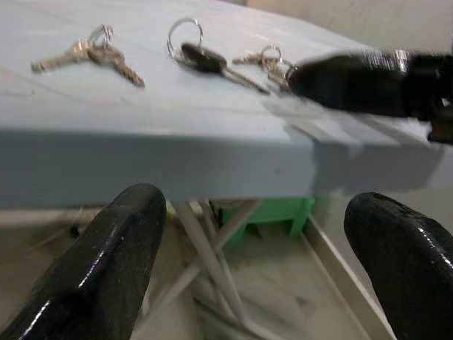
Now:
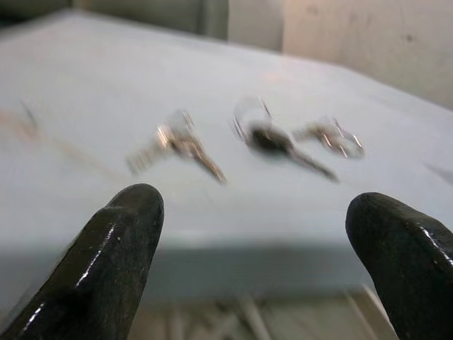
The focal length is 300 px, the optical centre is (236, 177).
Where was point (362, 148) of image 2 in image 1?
hidden
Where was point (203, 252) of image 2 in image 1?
[102, 138]
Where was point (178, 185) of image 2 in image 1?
[87, 85]
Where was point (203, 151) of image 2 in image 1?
[124, 61]
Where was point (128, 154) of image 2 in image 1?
[33, 56]
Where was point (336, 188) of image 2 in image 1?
[266, 101]
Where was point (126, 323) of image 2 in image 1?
on the gripper
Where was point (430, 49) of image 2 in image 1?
[389, 2]
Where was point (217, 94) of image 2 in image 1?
[156, 22]
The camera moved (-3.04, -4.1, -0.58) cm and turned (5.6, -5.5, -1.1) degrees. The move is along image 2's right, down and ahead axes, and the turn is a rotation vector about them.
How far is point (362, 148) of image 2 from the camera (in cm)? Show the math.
Same point in image 1: hidden, so can't triangulate
Depth ≈ 30.0 cm
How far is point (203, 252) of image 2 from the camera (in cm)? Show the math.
Same point in image 1: (102, 138)
Lens distortion: small
Corrected for the turn = (102, 138) rotated by (-5.6, 5.5, 1.1) degrees = (137, 166)
Disparity in y = 166 - 252 = -86 px
Pixels from centre = 166 - 177 = -11 px
Depth = (focal length · move down - pixels from centre · move ahead) / disparity = (300 · (-4.1) - (-11) · (-0.58)) / (-86) = (-1230 - 6.38) / (-86) = -1236.38 / (-86) = 14.4 cm
